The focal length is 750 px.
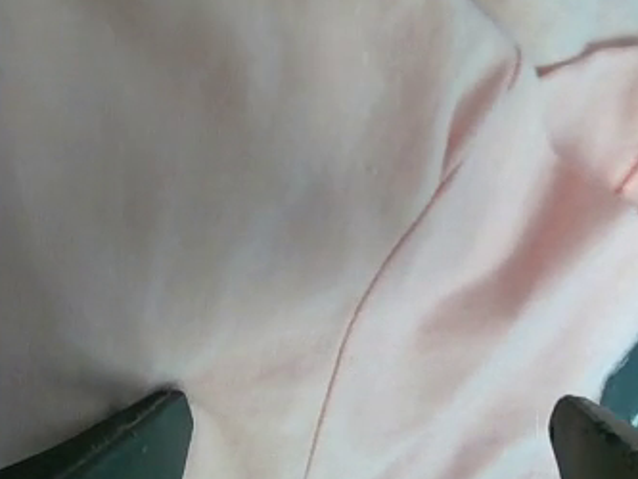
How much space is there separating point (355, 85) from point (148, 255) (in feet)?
0.161

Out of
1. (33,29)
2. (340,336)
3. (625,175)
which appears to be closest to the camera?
(33,29)

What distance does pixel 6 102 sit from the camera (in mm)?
106

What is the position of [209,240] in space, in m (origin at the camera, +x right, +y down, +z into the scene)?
(-0.019, 0.000, 0.132)

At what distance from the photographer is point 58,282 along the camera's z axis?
4.69 inches

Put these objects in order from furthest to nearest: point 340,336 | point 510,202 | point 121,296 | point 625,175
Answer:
1. point 625,175
2. point 510,202
3. point 340,336
4. point 121,296

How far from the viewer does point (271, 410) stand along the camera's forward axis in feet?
0.530

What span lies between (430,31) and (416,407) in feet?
0.311

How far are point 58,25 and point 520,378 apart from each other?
0.538ft

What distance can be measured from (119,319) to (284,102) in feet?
0.152

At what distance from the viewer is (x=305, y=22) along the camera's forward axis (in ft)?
0.426

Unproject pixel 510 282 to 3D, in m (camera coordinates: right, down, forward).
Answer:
(0.052, 0.012, 0.197)

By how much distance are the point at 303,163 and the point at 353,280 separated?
31 mm

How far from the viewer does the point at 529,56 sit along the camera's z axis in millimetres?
175

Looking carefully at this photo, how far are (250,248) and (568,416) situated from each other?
0.064 metres

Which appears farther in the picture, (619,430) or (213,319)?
(213,319)

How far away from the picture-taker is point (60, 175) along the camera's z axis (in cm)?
11.4

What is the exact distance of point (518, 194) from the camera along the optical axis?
0.611 feet

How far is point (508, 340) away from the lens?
20.4 centimetres

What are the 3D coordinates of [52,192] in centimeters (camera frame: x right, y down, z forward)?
(-3.9, -0.7, 11.4)

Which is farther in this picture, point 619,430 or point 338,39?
point 338,39

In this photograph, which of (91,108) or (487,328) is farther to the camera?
(487,328)

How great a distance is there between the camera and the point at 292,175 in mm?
138
